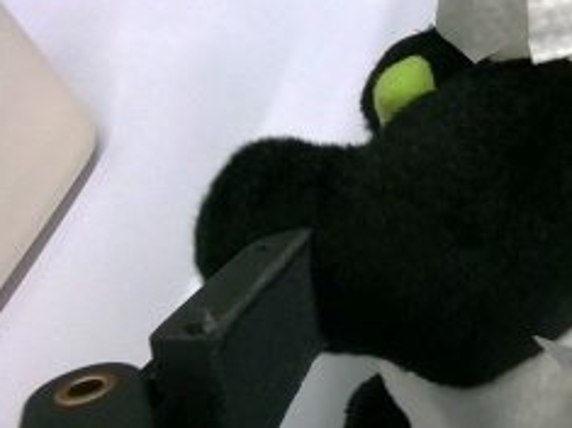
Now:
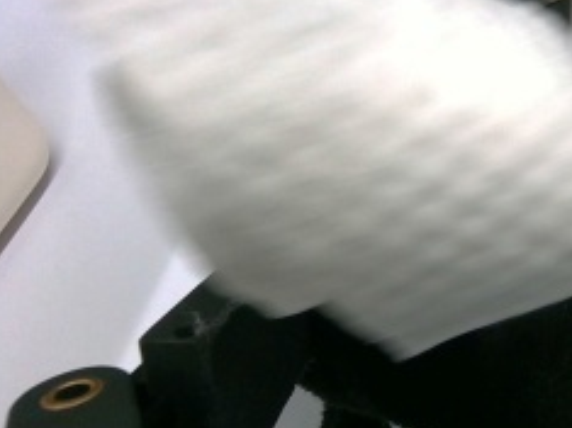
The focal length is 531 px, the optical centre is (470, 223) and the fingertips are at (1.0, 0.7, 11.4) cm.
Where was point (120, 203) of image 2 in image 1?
[160, 185]
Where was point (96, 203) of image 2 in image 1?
[137, 185]
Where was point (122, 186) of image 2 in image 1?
[163, 167]
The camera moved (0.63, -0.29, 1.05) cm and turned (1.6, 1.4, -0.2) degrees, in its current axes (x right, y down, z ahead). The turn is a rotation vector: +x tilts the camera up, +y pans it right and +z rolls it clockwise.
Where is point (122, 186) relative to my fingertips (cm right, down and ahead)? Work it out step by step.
In image 1: (163, 167)
Lens distortion: small
Corrected for the turn = (163, 167) rotated by (-1.6, -1.4, 0.2) degrees = (146, 180)
Parallax in x = 146 − 122 = 24 px
Pixels from centre = 146 − 470 = -324 px
Depth = (focal length × move right − pixels from centre × move ahead) / parallax = (531 × 0.63 − (-324) × 1.05) / 24 = (334.53 − (-340.2)) / 24 = 674.73 / 24 = 28.1 cm
Right of the camera ≈ -18.6 cm
Down from the camera ≈ -2.0 cm
From the fingertips = (right, down, depth) − fingertips = (-18.6, -2.0, 28.1) − (1.0, 0.7, 11.4) = (-19.6, -2.7, 16.7) cm
Would closing now pinch that exact spot? no
